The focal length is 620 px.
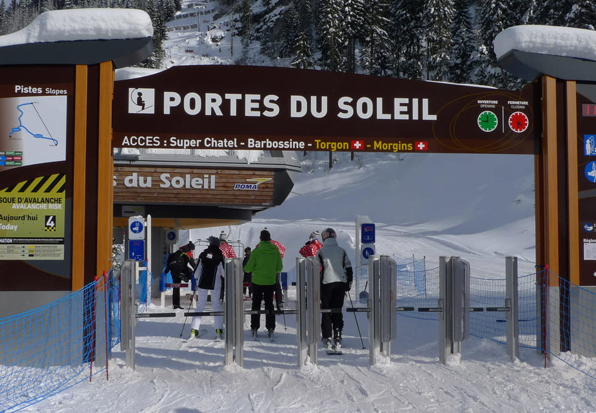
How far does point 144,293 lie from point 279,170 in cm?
429

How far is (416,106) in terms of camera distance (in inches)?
302

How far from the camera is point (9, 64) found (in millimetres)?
7090

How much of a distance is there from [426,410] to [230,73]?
14.6ft

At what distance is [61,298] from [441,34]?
45.7 meters

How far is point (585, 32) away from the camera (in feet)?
24.5

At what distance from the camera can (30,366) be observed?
23.0ft

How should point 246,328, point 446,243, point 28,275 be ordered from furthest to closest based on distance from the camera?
point 446,243, point 246,328, point 28,275

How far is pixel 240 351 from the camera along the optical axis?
693 cm

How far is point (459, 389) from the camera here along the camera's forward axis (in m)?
6.01

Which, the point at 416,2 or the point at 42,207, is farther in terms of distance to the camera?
the point at 416,2

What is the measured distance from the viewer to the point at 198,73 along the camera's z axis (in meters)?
7.47

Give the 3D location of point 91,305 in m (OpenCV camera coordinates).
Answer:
(-2.35, 1.13, 7.07)

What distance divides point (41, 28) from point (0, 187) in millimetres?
1856

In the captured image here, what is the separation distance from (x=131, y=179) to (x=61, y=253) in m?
7.41

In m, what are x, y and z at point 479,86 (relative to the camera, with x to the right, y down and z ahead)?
(2.30, -1.51, 7.85)

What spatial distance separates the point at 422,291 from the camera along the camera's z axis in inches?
621

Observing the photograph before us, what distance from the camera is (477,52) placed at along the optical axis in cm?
4453

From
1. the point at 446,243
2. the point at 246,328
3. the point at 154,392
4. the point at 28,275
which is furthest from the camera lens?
the point at 446,243

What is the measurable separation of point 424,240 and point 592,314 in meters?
23.2

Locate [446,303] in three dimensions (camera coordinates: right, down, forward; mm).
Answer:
(1730, 1133, 7234)

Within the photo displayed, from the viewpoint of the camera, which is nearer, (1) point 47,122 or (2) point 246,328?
(1) point 47,122
